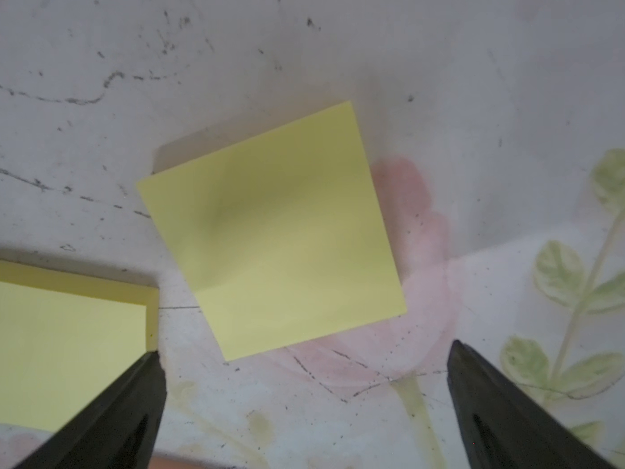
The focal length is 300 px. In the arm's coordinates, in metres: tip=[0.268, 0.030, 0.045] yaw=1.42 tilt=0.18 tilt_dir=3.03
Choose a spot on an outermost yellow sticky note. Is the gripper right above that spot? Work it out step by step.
Outermost yellow sticky note: pixel (274, 230)
Spot straight below the gripper: (305, 316)
Offset right in the picture ≈ -0.011 m
Offset up in the picture ≈ 0.035 m
Picture right, in the arm's axes = (cos(yaw), sin(yaw)) = (cos(1.42), sin(1.42)) = (0.150, 0.989)
Picture up, in the arm's axes = (-sin(yaw), cos(yaw)) = (-0.989, 0.150)
Move = offset right · picture right + offset up · picture up = -0.011 · (0.150, 0.989) + 0.035 · (-0.989, 0.150) = (-0.036, -0.006) m
Goal = tip + move = (0.268, 0.030) + (-0.036, -0.006) = (0.232, 0.024) m
Distance to move = √((-0.036)² + (-0.006)²) = 0.036 m
Lined up (within 0.02 m)? 0.036 ≥ 0.02, so no
